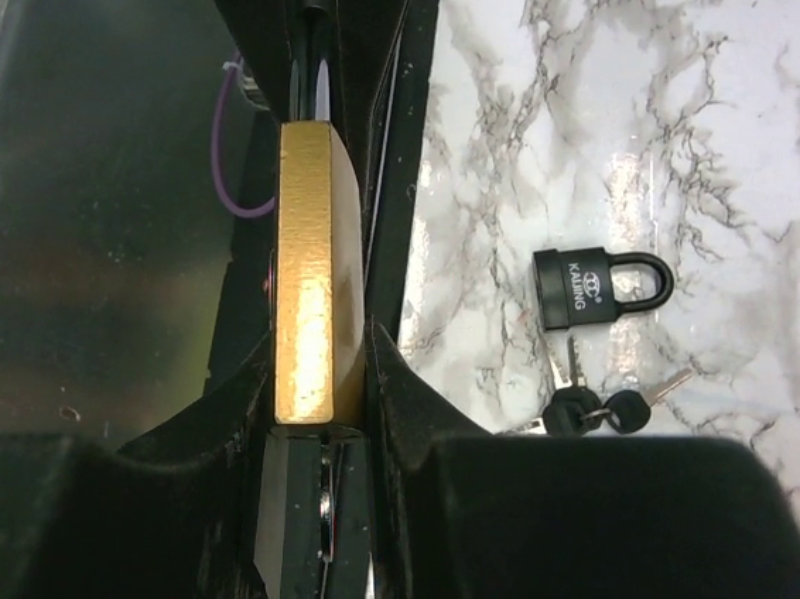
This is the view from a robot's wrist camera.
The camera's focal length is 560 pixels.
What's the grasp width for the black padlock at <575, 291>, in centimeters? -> ~5.0 centimeters.
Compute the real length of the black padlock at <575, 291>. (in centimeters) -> ~8.9 centimeters.
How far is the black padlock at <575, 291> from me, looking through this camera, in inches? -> ~14.7 inches.
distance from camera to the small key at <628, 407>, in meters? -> ~0.363 meters.
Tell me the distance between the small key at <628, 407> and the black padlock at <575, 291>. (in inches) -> ~3.3 inches.
